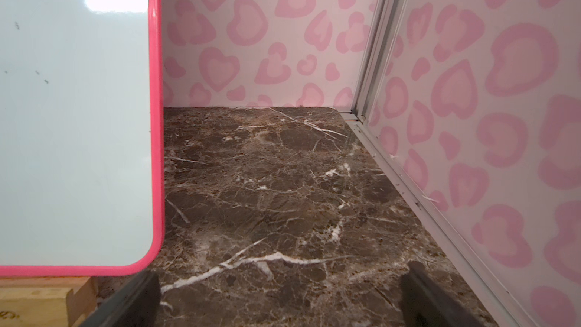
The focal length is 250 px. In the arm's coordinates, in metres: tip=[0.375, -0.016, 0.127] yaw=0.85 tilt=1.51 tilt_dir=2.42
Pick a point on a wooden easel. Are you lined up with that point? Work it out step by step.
Wooden easel: at (52, 294)
Where the gripper would land, going straight down: below the picture
Error right in the picture ≈ -0.118 m
Error up in the picture ≈ 0.020 m
Picture right, in the arm's axes = (cos(yaw), sin(yaw)) = (cos(0.85), sin(0.85)) = (0.660, 0.751)
Picture up, in the arm's axes = (-sin(yaw), cos(yaw)) = (-0.751, 0.660)
Move = error right × picture right + error up × picture up = -0.118 × (0.660, 0.751) + 0.020 × (-0.751, 0.660) = (-0.093, -0.075) m
Target = tip + move = (0.375, -0.016) + (-0.093, -0.075) = (0.282, -0.091) m
Length of the move = √((-0.093)² + (-0.075)²) = 0.119 m
Lined up (within 0.02 m)? 0.119 ≥ 0.02, so no
